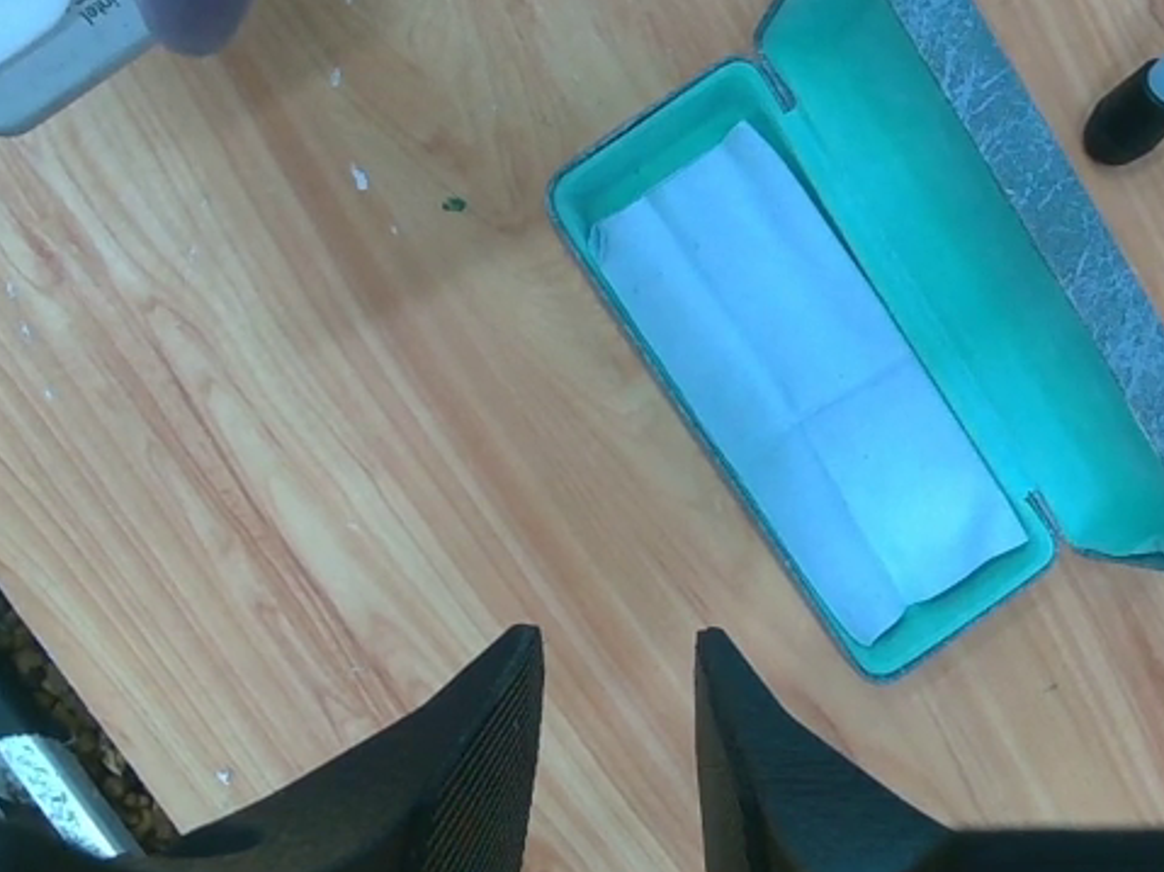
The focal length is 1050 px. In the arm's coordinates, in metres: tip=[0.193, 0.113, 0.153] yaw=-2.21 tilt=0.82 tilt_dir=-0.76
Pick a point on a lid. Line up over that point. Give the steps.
Lid: at (1033, 331)
Spot straight below the gripper: (567, 558)
Error right in the image ~ 0.102 m
Error up in the image ~ 0.057 m
Image right, in the arm's axes = (cos(yaw), sin(yaw)) = (cos(-2.21), sin(-2.21)) = (-0.597, -0.803)
Image up, in the arm's axes = (-sin(yaw), cos(yaw)) = (0.803, -0.597)
Move = error right * image right + error up * image up = 0.102 * (-0.597, -0.803) + 0.057 * (0.803, -0.597) = (-0.015, -0.116) m
Goal = tip + move = (0.193, 0.113) + (-0.015, -0.116) = (0.178, -0.003) m
Distance to move = sqrt((-0.015)**2 + (-0.116)**2) = 0.117 m
Lined up before the move (within 0.02 m)? 0.117 >= 0.02, so no
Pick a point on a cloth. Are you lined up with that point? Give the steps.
Cloth: at (761, 324)
Spot straight below the gripper: (567, 558)
Error right in the image ~ 0.051 m
Error up in the image ~ 0.064 m
Image right, in the arm's axes = (cos(yaw), sin(yaw)) = (cos(-2.21), sin(-2.21)) = (-0.597, -0.803)
Image up, in the arm's axes = (-sin(yaw), cos(yaw)) = (0.803, -0.597)
Move = error right * image right + error up * image up = 0.051 * (-0.597, -0.803) + 0.064 * (0.803, -0.597) = (0.021, -0.079) m
Goal = tip + move = (0.193, 0.113) + (0.021, -0.079) = (0.214, 0.034) m
Distance to move = sqrt(0.021**2 + (-0.079)**2) = 0.082 m
Lined up (within 0.02 m)? 0.082 >= 0.02, so no
